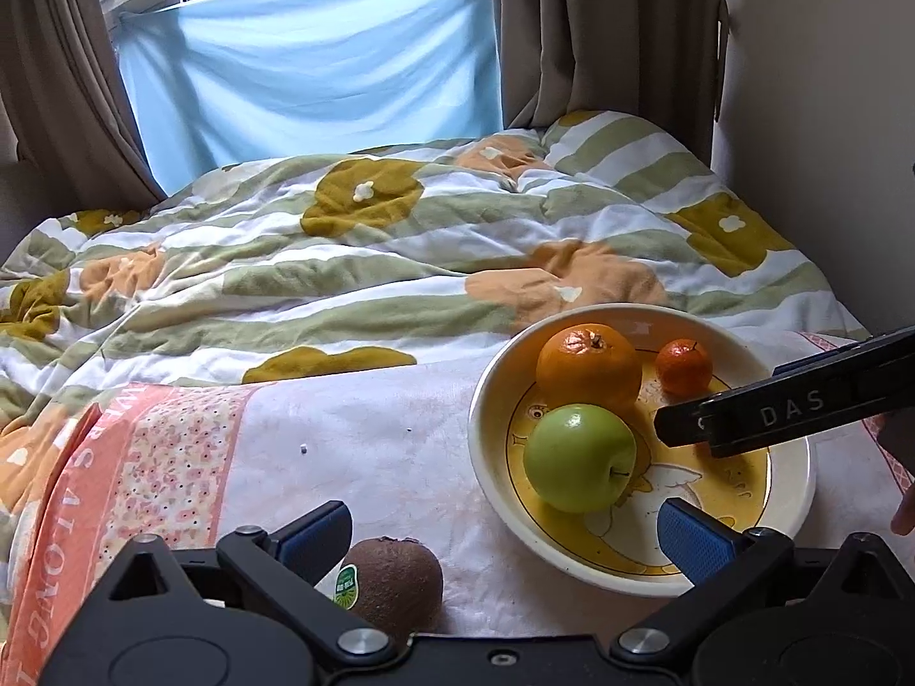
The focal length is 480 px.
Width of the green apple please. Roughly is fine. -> 5 centimetres
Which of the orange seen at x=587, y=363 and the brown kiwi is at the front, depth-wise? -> the brown kiwi
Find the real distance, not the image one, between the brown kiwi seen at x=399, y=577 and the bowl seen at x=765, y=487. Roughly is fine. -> 20 centimetres
